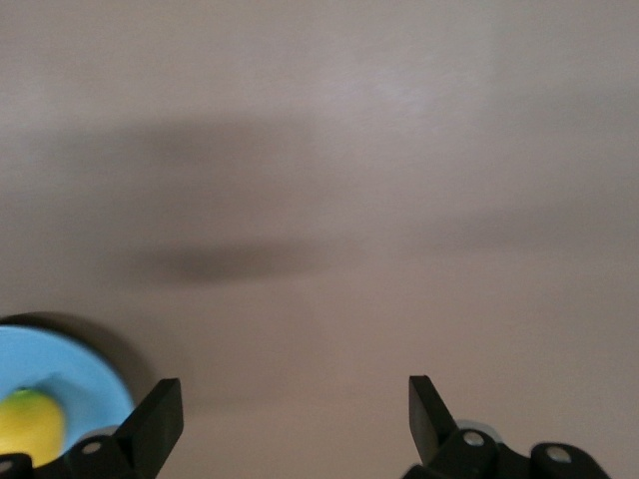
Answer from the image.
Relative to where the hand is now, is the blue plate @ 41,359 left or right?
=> I'd say left.
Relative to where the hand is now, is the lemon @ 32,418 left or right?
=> I'd say left.
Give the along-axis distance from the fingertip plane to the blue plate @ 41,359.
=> 7 inches ahead.
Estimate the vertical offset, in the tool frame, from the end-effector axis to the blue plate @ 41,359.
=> Move the gripper 3 inches down.
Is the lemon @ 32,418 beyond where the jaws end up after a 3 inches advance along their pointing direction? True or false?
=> True
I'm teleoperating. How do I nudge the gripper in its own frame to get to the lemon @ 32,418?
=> It's 9 inches left, 5 inches down and 6 inches forward.
